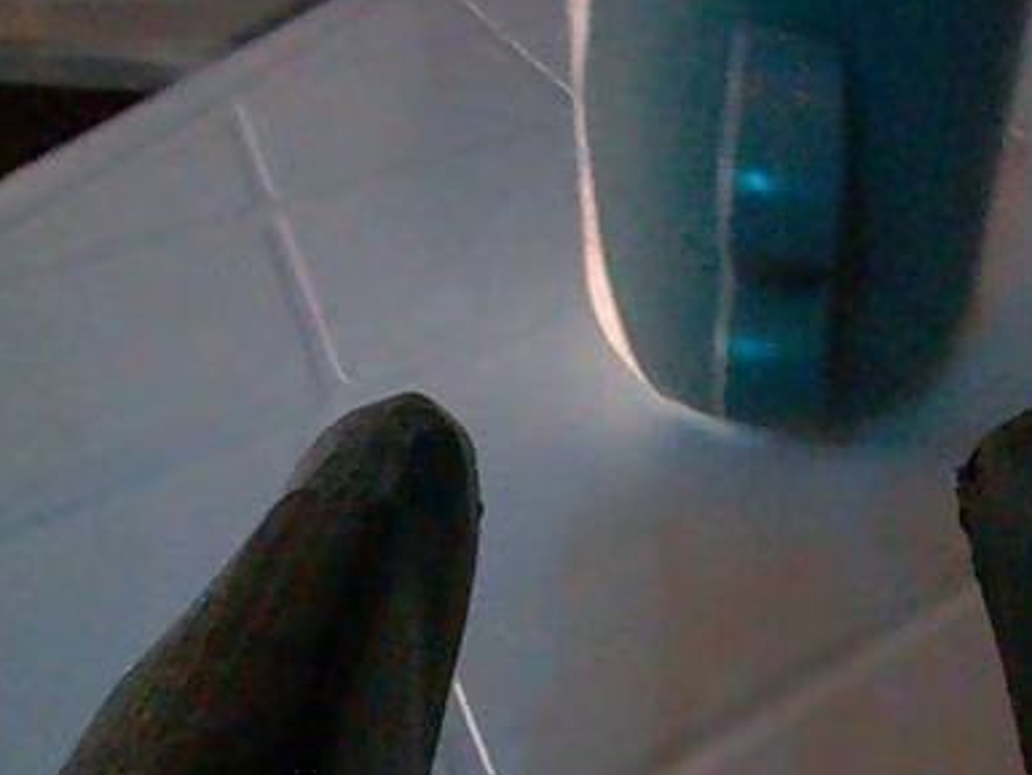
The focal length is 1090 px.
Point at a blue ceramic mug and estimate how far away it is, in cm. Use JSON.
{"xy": [794, 170], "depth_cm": 15.0}
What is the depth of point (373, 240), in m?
0.27
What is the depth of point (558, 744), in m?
0.14
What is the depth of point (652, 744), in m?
0.14
